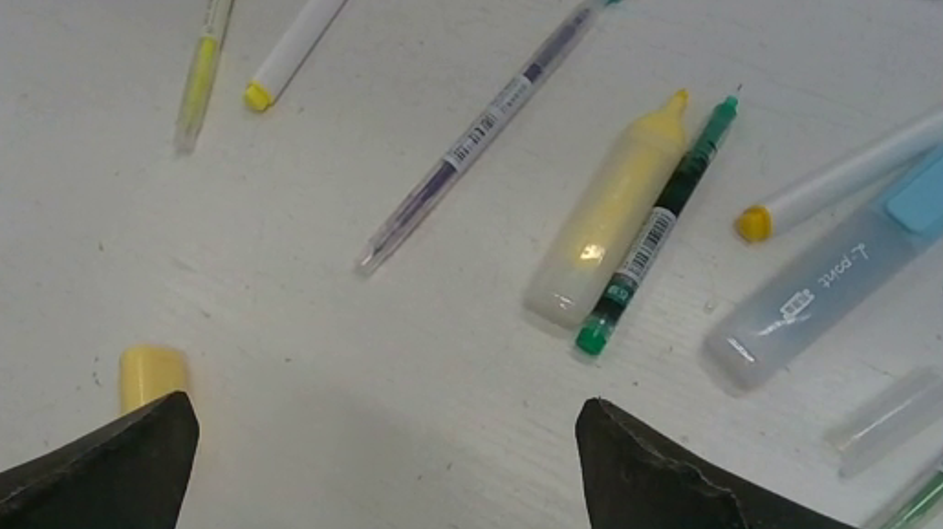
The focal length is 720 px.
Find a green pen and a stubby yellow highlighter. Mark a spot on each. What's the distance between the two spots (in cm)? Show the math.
Green pen: pixel (594, 334), depth ≈ 24.4 cm
Stubby yellow highlighter: pixel (599, 233), depth ≈ 25.0 cm
Offset across the image ≈ 3.5 cm
Depth offset = 25.0 − 24.4 = 0.6 cm
Distance = √(offset across the image² + depth offset²) = √(3.5² + 0.6²) = 3.6 cm
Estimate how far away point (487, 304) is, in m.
0.261
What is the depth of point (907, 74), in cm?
27.1
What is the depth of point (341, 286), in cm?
27.0
